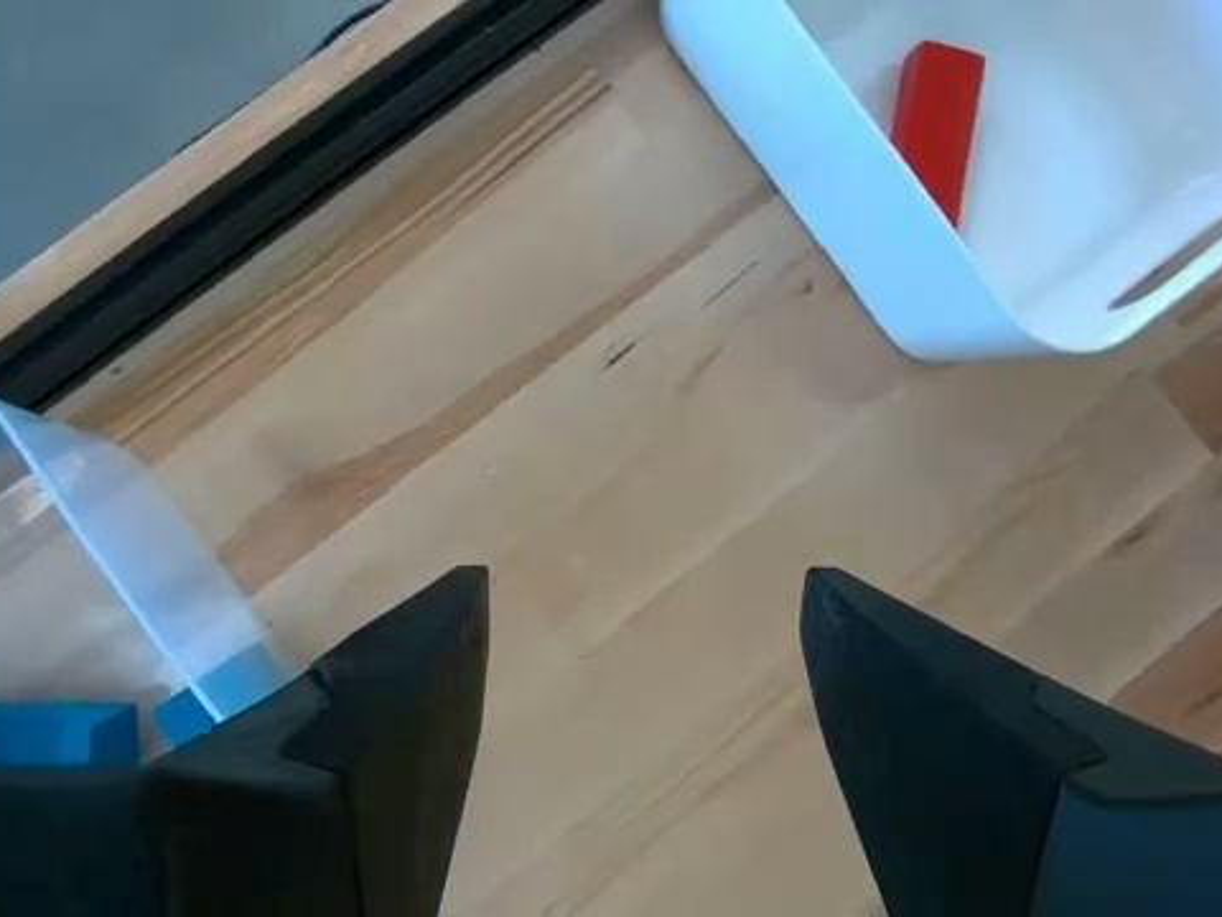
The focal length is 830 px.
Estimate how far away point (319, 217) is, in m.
0.292
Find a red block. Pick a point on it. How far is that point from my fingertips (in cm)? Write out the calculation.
Where the fingertips would meet: at (660, 610), depth ≈ 11.0 cm
Red block: at (943, 77), depth ≈ 29.1 cm
Forward = object depth − fingertip depth = 29.1 − 11.0 = 18.1 cm
Right of the fingertips ≈ 11.8 cm
Down from the fingertips ≈ -15.7 cm
Distance = √(forward² + right² + down²) = √(18.1² + 11.8² + (-15.7)²) = 26.7 cm
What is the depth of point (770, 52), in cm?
24.3
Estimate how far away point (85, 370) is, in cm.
28.3
